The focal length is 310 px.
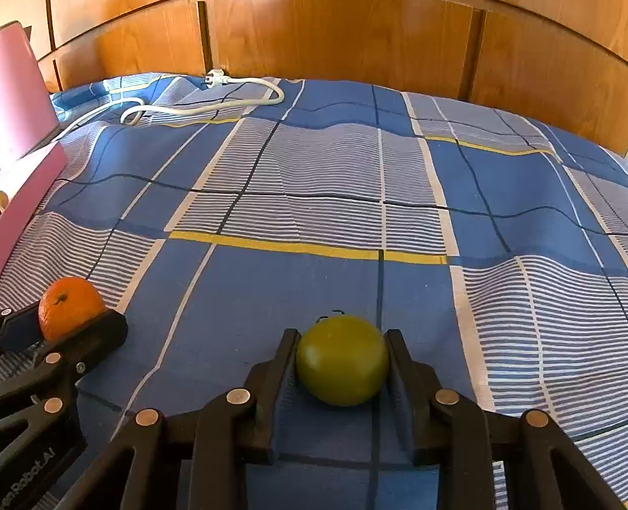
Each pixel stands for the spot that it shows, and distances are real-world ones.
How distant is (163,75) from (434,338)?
1.683 ft

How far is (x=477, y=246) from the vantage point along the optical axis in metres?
0.17

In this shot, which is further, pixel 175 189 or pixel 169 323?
pixel 175 189

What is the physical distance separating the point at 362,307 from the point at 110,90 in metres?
0.56

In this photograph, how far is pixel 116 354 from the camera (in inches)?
4.73

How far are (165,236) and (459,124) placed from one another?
0.999 feet

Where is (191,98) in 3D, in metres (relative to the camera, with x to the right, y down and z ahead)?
(-0.167, -0.207, 0.349)

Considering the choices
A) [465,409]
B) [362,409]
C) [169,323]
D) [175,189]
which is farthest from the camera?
[175,189]

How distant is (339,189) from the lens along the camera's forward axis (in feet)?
0.67

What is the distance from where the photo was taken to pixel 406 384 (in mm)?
82

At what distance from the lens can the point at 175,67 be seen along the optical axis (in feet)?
1.30

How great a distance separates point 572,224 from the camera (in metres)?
0.17

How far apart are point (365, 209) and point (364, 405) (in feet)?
0.40

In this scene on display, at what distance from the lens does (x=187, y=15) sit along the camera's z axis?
0.33m

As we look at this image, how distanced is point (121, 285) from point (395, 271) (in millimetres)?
153

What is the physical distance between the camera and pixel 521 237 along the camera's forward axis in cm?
16.7

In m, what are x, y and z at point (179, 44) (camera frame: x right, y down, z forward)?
(-0.222, -0.329, 0.369)

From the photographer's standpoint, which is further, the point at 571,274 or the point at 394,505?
the point at 571,274

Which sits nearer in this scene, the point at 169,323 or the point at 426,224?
the point at 169,323

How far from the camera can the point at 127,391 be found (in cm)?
10.7

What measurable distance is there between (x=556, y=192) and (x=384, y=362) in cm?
22.4

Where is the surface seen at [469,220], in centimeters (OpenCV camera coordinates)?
(10.1, -2.3, 18.2)

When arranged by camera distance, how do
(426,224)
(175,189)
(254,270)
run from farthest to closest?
1. (175,189)
2. (426,224)
3. (254,270)
